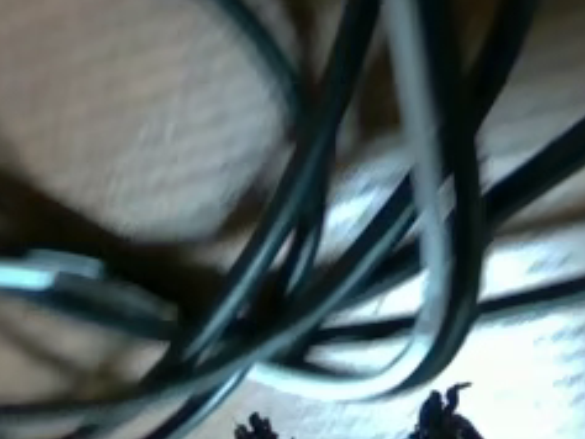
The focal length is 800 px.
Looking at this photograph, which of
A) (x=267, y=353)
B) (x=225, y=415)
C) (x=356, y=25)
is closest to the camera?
(x=356, y=25)

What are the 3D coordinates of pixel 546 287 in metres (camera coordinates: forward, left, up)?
(0.133, -0.043, -0.011)

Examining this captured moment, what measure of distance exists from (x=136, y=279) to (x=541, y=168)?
2.85 inches

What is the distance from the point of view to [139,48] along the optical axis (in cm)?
12.4

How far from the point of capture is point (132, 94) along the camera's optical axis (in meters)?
0.128

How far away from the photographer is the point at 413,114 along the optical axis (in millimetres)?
113

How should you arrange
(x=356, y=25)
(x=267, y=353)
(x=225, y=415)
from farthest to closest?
(x=225, y=415) → (x=267, y=353) → (x=356, y=25)

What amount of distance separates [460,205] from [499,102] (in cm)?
1.7

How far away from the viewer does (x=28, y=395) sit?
0.162 metres

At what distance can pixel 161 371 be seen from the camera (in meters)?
0.142

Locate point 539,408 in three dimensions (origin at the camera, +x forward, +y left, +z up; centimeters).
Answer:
(14.5, -4.5, -3.5)

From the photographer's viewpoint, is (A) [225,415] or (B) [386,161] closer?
(B) [386,161]

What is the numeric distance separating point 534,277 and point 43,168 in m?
0.085

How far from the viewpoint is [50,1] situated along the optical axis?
123 millimetres

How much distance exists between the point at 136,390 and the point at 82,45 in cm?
6.1

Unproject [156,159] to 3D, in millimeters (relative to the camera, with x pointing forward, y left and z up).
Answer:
(133, 22, 10)

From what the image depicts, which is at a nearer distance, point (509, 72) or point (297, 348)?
point (509, 72)

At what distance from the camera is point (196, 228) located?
5.44 inches

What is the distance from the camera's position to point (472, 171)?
0.380 feet

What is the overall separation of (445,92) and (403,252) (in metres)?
0.030

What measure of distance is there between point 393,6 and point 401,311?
54 mm

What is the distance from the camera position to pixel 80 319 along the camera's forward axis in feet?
0.470

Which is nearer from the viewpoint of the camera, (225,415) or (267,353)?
(267,353)
